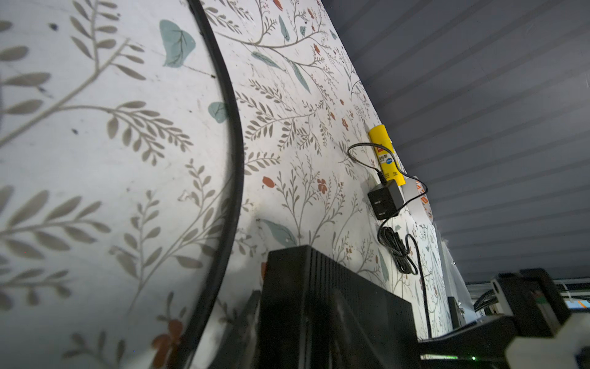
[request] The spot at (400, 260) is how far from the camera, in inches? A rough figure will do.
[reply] Around 10 inches.
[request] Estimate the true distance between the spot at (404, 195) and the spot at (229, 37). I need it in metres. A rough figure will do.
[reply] It's about 0.38 metres.
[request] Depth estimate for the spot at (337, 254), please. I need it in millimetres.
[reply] The spot at (337, 254) sits about 167 millimetres away.
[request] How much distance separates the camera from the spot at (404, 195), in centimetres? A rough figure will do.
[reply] Somewhere near 40 centimetres.
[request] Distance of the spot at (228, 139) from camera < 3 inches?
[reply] nope
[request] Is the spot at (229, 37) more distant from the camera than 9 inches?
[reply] nope
